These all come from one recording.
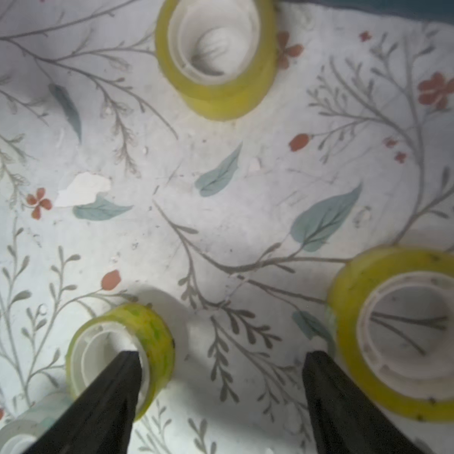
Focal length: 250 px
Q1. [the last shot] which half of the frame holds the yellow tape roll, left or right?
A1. right

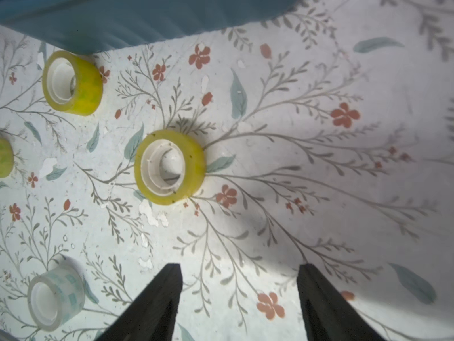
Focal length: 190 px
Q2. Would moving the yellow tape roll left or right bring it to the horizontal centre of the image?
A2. right

